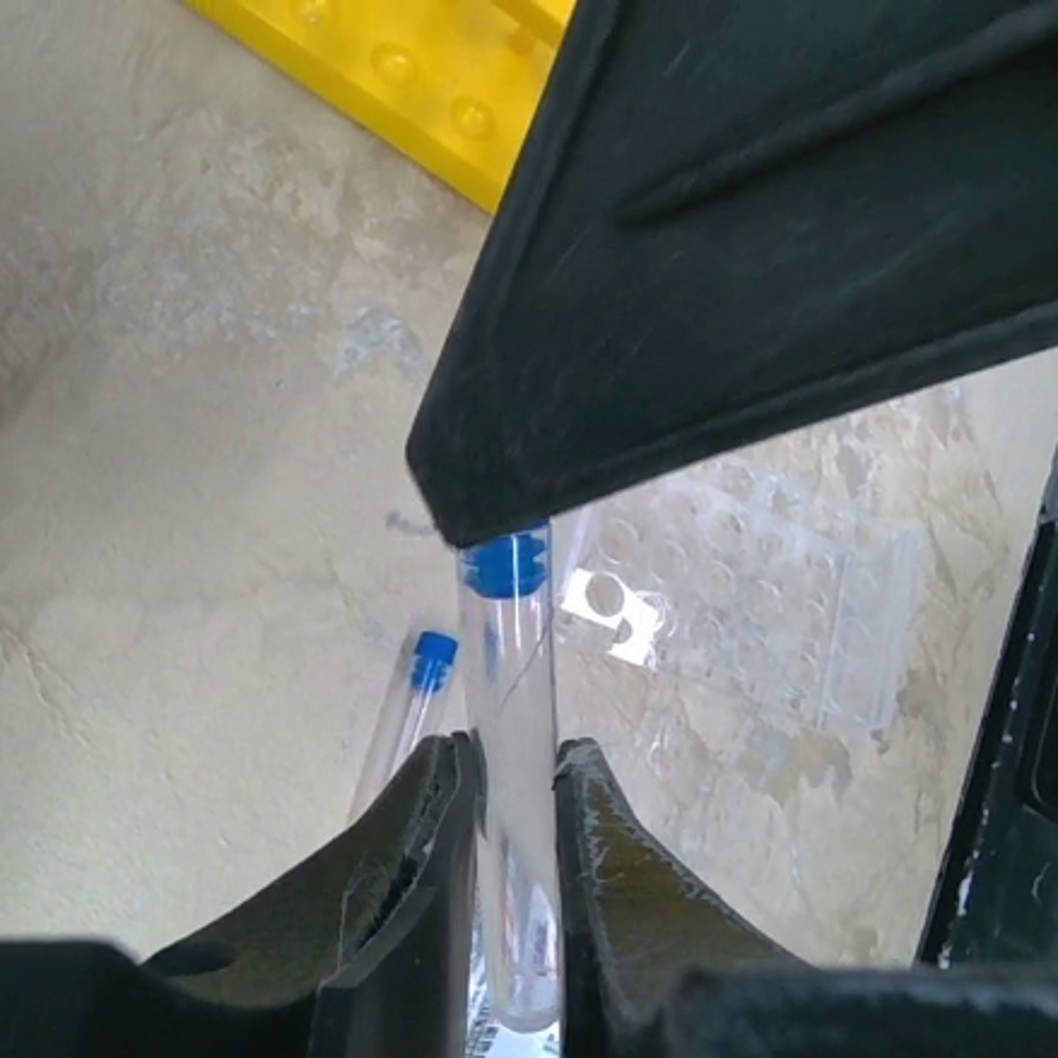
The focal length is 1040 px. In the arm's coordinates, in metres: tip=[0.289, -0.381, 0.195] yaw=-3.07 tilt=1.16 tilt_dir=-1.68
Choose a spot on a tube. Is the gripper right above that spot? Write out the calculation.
Tube: pixel (509, 716)
Going straight down, the gripper lands at: (518, 763)
Error right in the picture ≈ -0.005 m
Error up in the picture ≈ 0.005 m
Picture right, in the arm's axes = (cos(yaw), sin(yaw)) = (cos(-3.07), sin(-3.07)) = (-0.997, -0.072)
Picture up, in the arm's axes = (-sin(yaw), cos(yaw)) = (0.072, -0.997)
Move = error right × picture right + error up × picture up = -0.005 × (-0.997, -0.072) + 0.005 × (0.072, -0.997) = (0.005, -0.005) m
Goal = tip + move = (0.289, -0.381) + (0.005, -0.005) = (0.294, -0.386) m
Length of the move = √(0.005² + (-0.005)²) = 0.007 m
Lined up (within 0.02 m)? 0.007 < 0.02, so yes
